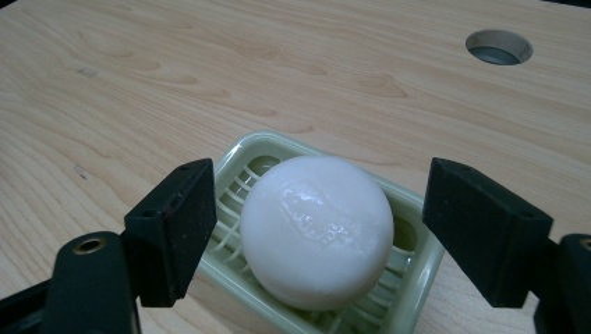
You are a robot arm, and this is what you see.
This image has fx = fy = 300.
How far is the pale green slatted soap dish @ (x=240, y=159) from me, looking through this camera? Maybe 175 millimeters.
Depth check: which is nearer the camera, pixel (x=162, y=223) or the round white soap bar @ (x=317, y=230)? Pixel (x=162, y=223) is the nearer one.
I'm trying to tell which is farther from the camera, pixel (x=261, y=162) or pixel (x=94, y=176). Pixel (x=94, y=176) is more distant.
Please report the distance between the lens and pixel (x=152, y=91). Roughly 261 millimeters from the viewpoint.
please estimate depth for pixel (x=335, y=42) Approximately 273 millimeters.
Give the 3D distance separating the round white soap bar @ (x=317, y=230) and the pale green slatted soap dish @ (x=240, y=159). Roughly 75 millimeters.
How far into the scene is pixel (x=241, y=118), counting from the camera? 232 millimeters or so.
